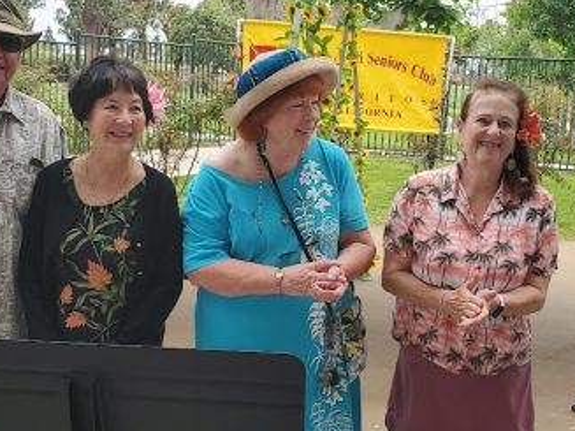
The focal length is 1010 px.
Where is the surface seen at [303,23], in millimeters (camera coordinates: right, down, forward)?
(78, -903, 4784)

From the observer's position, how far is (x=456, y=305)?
2.80 metres

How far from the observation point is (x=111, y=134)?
2859 millimetres

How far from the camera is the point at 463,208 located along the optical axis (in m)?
2.97

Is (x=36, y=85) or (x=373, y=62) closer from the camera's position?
(x=373, y=62)

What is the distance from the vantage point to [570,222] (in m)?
11.4

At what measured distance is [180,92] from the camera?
13.3 m

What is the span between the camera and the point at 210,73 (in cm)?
1424

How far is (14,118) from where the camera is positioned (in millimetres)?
3048

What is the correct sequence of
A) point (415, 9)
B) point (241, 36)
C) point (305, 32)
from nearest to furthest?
1. point (305, 32)
2. point (241, 36)
3. point (415, 9)

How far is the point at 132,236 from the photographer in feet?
9.70

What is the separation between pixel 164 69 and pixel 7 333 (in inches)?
443

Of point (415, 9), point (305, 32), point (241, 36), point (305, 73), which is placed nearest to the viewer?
point (305, 73)

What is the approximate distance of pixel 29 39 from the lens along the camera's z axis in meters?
3.04

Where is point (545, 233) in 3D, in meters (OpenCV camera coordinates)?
(0.77, 0.05, 2.96)

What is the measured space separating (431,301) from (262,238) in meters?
0.52

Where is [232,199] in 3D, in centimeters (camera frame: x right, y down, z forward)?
(-15, -4, 289)

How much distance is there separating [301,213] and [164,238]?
41cm

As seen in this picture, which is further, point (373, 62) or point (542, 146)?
point (542, 146)

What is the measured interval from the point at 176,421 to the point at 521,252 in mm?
1440

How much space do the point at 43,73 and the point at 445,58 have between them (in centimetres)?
726

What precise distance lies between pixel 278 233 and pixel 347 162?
346mm

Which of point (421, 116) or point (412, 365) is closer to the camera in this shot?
point (412, 365)
